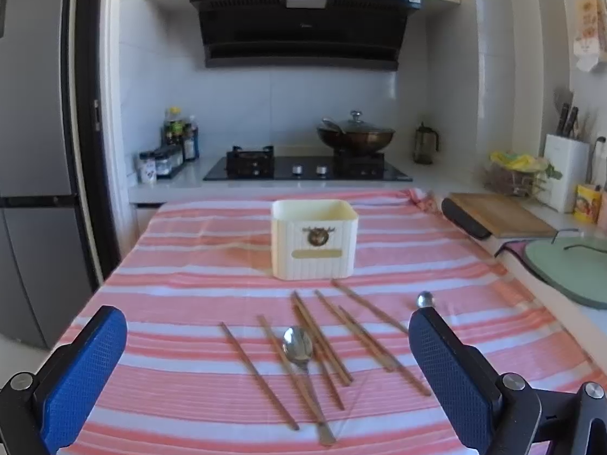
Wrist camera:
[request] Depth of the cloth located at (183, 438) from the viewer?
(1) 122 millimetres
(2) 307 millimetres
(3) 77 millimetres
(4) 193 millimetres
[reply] (2)
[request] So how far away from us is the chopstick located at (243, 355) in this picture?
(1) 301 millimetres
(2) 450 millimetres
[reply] (2)
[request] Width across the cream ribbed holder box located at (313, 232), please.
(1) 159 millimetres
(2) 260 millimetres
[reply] (1)
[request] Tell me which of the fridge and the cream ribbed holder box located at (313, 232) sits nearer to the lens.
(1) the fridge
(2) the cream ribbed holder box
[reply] (2)
